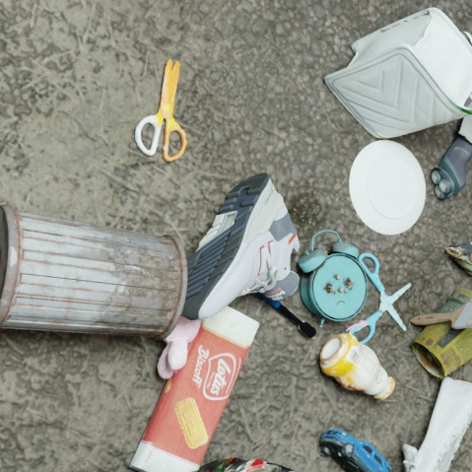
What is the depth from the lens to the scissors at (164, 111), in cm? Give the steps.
Edge pixels: (166, 61), (176, 161)
Physical size across the line of sight: about 12.2 cm
Size in the image = sqrt((176 - 166)^2 + (161 - 61)^2) = 100 px
Focal length: about 900 px
Depth = focal length * physical size / size in the image = 900 * 12.2 / 100 = 109.8 cm
